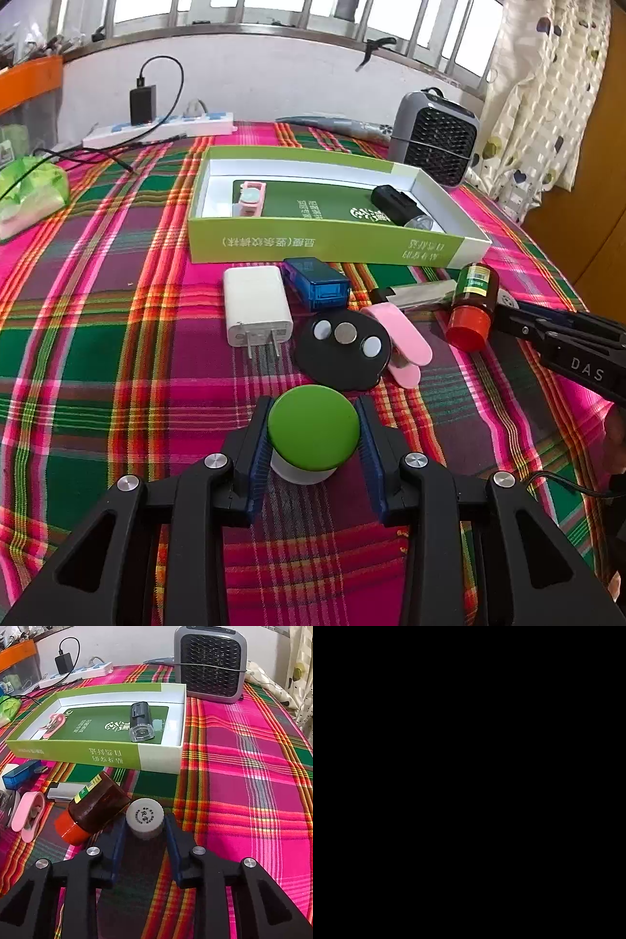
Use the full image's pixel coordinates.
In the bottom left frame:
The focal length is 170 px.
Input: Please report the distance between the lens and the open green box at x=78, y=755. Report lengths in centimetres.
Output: 17.0 cm
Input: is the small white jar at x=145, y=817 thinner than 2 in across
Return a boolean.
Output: true
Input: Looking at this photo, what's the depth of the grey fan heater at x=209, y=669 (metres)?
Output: 0.209 m
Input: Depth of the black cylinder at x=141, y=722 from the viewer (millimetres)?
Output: 182 mm
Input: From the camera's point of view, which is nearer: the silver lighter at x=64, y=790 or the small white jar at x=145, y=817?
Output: the small white jar
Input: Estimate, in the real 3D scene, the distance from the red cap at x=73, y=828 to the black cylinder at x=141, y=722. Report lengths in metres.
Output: 0.129 m
